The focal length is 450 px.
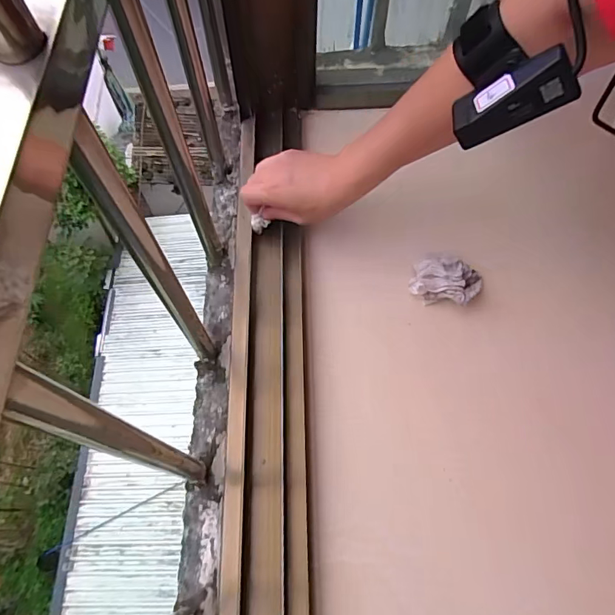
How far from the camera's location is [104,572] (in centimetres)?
45.8

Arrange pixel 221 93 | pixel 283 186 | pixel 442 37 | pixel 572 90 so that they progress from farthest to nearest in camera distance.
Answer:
pixel 442 37 > pixel 221 93 > pixel 283 186 > pixel 572 90

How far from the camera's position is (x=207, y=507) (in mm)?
396

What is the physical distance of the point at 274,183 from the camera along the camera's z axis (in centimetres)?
41.8

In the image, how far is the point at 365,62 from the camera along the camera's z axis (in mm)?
619

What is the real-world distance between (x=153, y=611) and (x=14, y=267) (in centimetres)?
44.3

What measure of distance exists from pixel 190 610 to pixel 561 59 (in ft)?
1.537

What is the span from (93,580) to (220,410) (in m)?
0.215

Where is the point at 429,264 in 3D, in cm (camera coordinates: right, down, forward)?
(12.2, -4.3, 44.9)

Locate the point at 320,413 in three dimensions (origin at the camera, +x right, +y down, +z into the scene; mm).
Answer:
(15, 121, 519)

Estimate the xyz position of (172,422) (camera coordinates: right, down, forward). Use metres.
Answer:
(-0.212, 0.179, 0.708)

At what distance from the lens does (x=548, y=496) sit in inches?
17.97

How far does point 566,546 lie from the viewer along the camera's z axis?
0.450 m

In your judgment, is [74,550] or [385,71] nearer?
[74,550]

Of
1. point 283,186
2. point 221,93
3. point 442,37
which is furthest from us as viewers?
point 442,37

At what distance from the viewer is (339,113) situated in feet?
1.860

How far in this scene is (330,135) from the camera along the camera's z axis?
571mm

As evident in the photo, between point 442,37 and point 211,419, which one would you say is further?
point 442,37

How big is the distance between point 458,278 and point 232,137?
332 millimetres

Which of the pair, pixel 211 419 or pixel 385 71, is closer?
pixel 211 419

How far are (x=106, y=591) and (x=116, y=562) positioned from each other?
25 millimetres

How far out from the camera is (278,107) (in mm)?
554

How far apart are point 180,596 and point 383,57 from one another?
26.73 inches
